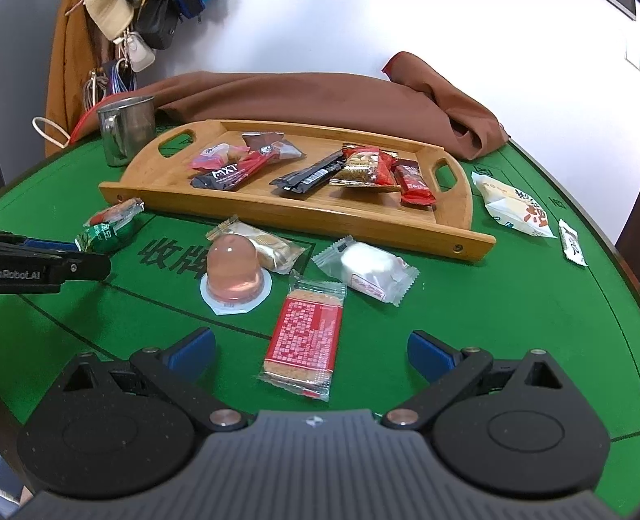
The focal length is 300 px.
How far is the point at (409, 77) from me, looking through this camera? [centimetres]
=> 59.6 cm
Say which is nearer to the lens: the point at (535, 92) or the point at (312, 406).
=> the point at (312, 406)
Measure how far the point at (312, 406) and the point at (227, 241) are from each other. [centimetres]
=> 10.9 cm
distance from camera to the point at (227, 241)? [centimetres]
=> 18.1 cm
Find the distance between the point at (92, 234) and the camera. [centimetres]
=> 19.1 cm
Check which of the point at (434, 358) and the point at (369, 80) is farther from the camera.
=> the point at (369, 80)
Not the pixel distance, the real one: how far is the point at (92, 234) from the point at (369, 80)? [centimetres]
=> 57.0 cm
